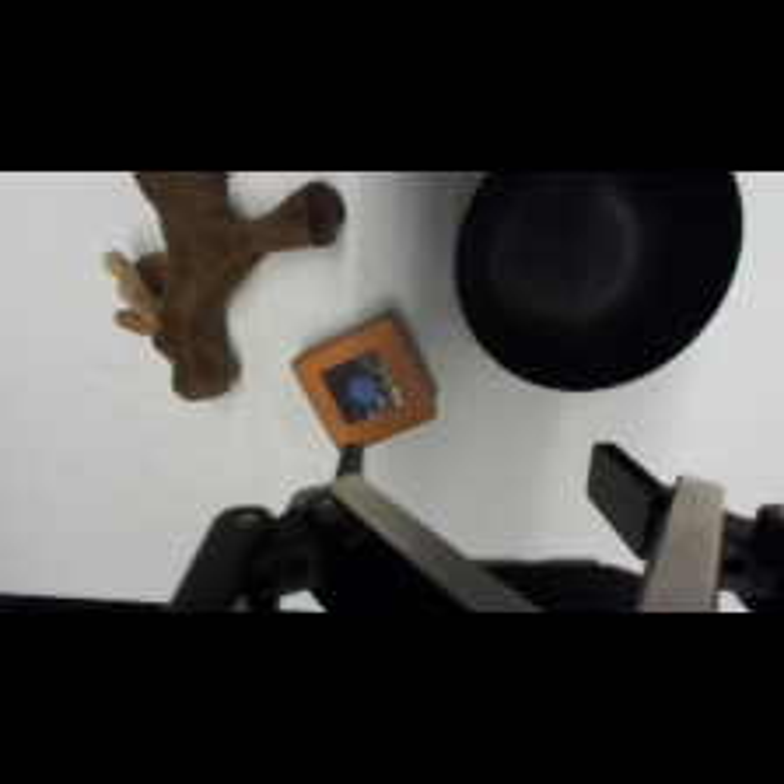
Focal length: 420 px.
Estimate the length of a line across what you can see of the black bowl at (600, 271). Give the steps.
Real size: about 18.2 cm
Opposite edges: (456, 281), (729, 281)
Apparent size = 729 - 456 = 273 px
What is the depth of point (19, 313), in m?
0.373
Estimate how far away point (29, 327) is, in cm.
37.6
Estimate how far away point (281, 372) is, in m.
0.377
